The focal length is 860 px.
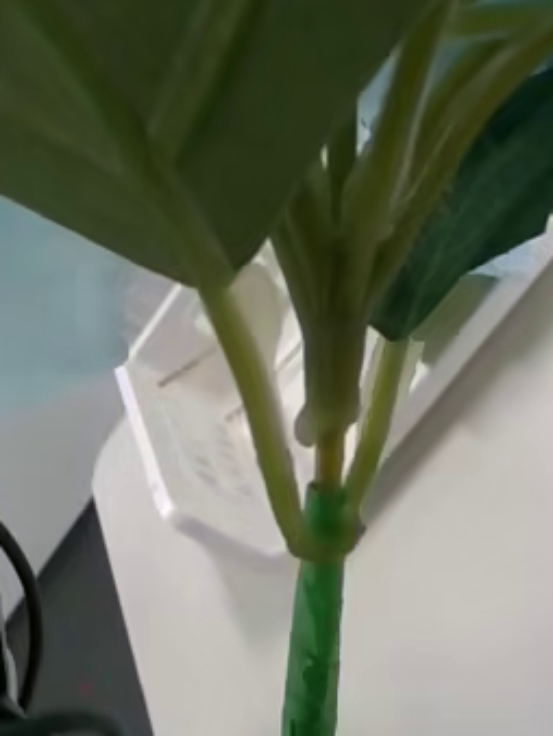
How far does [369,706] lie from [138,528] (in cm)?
40.0

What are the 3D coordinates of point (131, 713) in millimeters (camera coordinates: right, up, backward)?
(-366, -873, -2117)

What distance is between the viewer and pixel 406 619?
545 mm

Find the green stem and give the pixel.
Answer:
(310,710)

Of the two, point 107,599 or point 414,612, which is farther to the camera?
point 107,599

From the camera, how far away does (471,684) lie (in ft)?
1.59

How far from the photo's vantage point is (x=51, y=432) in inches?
102.31

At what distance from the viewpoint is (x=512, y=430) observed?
1.801 ft

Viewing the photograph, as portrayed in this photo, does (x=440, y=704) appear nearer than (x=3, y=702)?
No

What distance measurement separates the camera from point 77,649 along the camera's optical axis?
248.5 cm

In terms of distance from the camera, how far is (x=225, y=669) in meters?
0.67

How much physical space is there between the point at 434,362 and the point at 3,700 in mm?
417

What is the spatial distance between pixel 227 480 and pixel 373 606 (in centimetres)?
17.3

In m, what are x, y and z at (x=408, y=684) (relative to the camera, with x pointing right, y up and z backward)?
(0.081, -0.196, -0.519)

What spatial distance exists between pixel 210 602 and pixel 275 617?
9.6cm

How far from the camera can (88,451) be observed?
2685mm

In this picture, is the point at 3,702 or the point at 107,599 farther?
the point at 107,599

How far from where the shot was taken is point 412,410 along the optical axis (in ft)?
1.93
